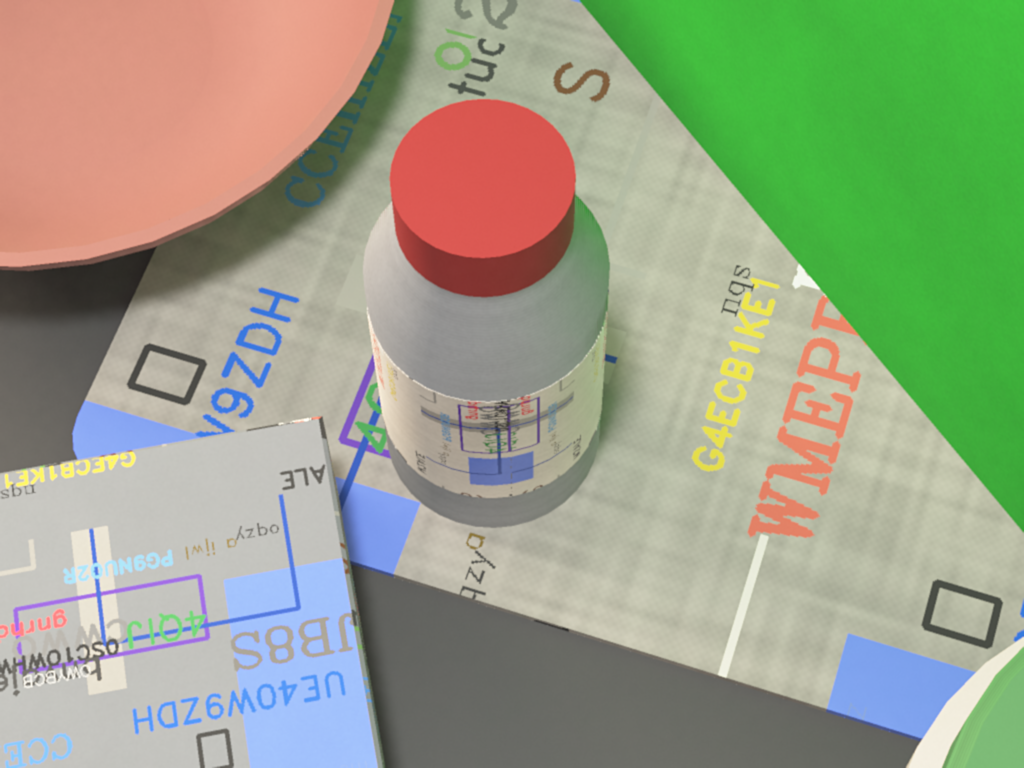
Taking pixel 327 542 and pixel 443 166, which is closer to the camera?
pixel 443 166

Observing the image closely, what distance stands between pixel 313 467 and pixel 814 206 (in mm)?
114

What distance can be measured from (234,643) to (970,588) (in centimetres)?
14.3

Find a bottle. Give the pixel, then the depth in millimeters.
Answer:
(488, 315), 353 millimeters

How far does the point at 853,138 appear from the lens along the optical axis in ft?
1.291

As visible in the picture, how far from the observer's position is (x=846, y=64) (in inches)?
14.99

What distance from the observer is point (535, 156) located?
13.61 inches

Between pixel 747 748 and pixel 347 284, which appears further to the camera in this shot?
pixel 347 284

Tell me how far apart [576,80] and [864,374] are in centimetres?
9.2

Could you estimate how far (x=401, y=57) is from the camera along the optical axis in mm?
470

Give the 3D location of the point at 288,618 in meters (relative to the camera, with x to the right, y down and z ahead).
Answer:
(-0.039, 0.041, 0.378)

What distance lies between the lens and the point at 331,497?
388 mm

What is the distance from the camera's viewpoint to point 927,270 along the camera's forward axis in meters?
0.395

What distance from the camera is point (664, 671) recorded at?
40.9 centimetres

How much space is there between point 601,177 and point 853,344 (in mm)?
65

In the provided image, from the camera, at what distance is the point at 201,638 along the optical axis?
0.376m

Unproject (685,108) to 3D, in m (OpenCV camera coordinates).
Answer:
(0.037, -0.059, 0.456)

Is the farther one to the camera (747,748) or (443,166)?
(747,748)
